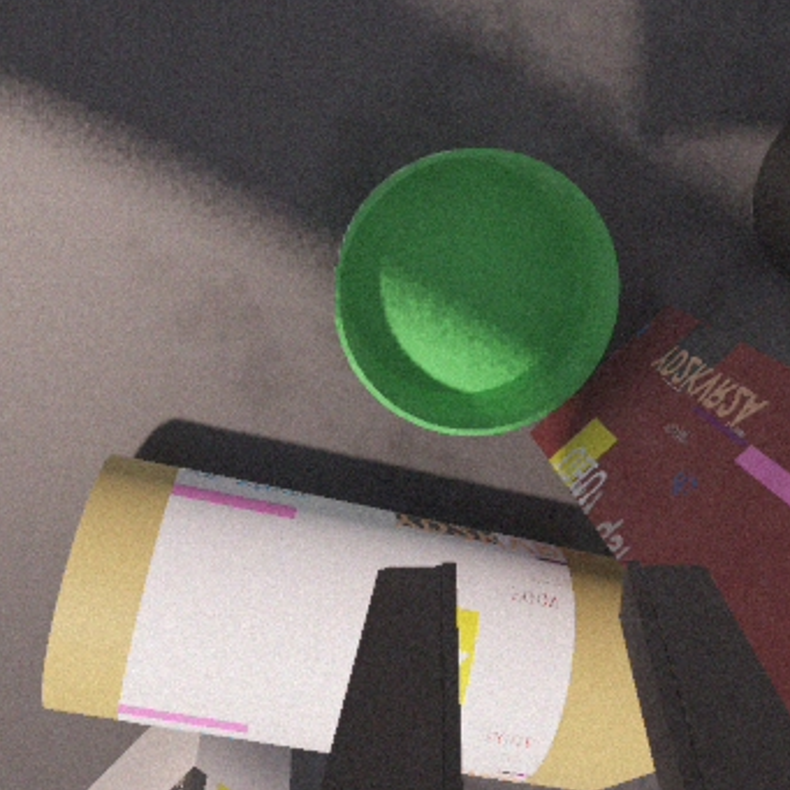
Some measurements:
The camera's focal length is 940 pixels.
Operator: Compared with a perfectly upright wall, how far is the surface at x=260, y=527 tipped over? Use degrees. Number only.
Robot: 24
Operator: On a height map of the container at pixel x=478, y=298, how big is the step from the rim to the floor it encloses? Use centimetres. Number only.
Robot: 2.5
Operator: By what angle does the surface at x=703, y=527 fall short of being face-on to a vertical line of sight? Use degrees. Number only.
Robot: 90
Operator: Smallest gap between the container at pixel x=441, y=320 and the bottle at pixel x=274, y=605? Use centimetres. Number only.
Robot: 2.2
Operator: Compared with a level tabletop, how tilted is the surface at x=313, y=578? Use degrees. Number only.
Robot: 45
